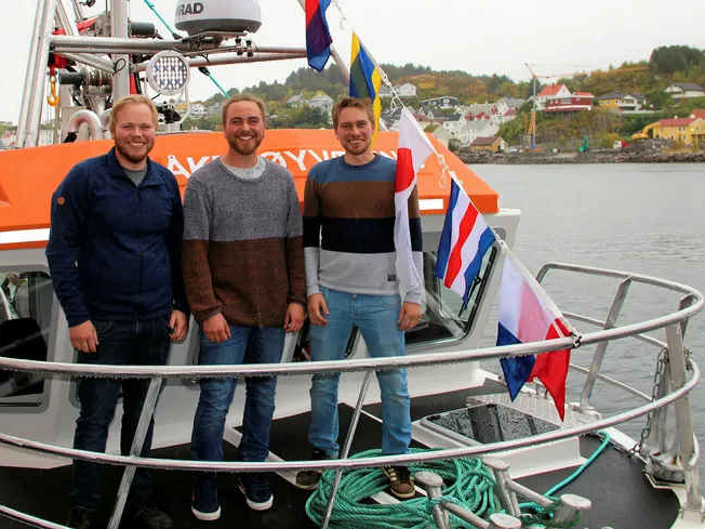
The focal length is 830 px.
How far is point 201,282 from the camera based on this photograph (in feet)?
11.2

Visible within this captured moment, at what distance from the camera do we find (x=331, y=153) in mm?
4903

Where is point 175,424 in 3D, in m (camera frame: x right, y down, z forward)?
(-1.01, 0.92, 4.68)

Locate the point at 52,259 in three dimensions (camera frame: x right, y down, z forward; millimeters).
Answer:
(-1202, -22, 3237)

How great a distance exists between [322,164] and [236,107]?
553mm

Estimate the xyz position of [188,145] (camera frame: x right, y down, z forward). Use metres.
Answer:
(-0.93, -0.67, 4.62)

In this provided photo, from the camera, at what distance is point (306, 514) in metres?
3.66

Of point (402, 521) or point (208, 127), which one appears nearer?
point (402, 521)

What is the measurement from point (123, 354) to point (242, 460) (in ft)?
2.62

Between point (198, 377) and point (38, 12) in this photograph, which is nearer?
point (198, 377)

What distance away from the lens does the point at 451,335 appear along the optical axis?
561 centimetres

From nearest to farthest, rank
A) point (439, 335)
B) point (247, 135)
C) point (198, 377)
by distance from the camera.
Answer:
point (198, 377) → point (247, 135) → point (439, 335)

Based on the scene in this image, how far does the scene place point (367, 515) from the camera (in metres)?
3.44

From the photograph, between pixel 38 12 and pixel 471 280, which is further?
pixel 38 12

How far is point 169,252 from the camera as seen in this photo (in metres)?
3.50

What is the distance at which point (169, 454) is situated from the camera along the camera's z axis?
4.47m

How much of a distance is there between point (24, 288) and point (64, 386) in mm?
654

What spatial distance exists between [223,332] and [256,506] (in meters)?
0.84

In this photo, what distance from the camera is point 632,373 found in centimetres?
1284

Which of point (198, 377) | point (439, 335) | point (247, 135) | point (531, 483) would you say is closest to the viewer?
point (198, 377)

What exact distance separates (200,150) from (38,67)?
1.77 m

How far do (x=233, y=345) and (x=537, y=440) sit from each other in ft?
4.46

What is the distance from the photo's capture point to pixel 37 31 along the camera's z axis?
5841 millimetres
